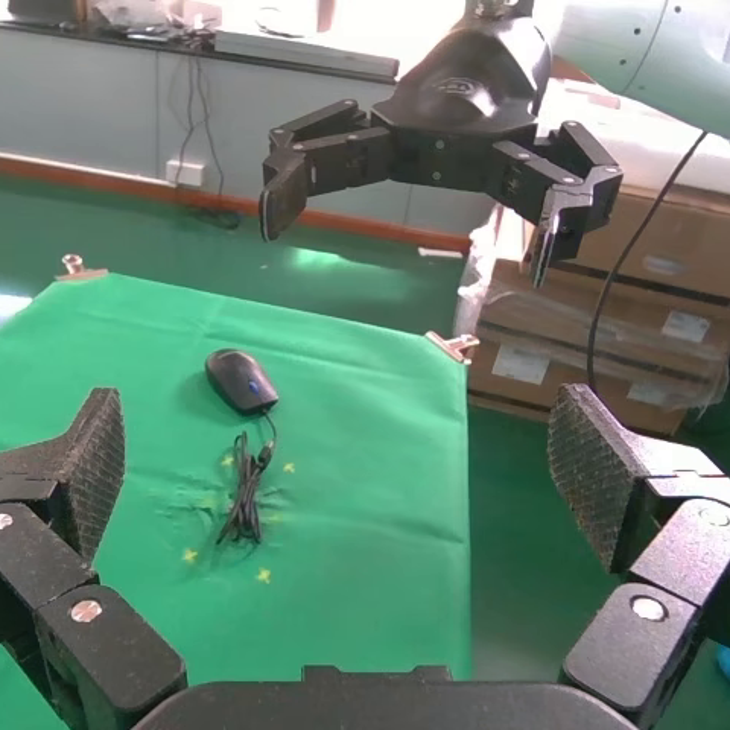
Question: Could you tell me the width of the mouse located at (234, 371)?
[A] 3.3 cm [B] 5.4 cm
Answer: B

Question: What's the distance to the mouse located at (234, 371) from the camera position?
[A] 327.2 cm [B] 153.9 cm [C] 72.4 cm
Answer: C

